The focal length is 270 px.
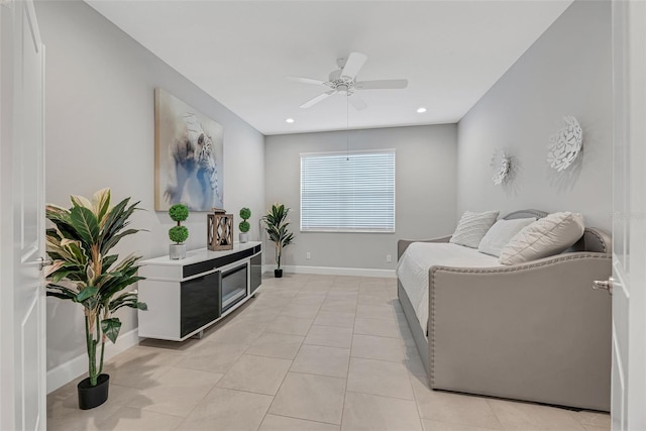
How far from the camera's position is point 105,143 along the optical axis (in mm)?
2066

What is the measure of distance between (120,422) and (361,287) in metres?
3.15

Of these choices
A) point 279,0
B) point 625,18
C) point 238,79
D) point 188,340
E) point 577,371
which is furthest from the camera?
point 238,79

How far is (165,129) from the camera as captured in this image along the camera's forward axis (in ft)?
8.57

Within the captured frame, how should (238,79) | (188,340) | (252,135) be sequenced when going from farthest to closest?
(252,135) > (238,79) > (188,340)

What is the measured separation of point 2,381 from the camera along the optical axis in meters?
0.64

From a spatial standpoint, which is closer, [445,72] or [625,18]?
[625,18]

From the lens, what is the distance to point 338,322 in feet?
9.14

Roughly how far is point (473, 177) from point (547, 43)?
72.9 inches

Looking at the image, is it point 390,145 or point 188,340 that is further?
point 390,145

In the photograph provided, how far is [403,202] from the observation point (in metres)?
4.73

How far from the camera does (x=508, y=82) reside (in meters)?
2.80

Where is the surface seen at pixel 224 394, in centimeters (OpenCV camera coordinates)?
(-60, 109, 166)

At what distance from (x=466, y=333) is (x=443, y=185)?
3.43 m

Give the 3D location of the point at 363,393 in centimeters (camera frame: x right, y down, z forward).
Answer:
(25, 109, 168)

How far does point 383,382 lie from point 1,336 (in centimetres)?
182

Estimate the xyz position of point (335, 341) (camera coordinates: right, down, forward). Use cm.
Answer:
(11, 109, 237)

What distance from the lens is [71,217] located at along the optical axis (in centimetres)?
142

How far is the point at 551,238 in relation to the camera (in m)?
1.60

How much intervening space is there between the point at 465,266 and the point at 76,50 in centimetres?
295

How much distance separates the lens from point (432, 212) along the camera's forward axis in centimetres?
464

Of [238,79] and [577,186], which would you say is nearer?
[577,186]

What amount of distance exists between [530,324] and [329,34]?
245 centimetres
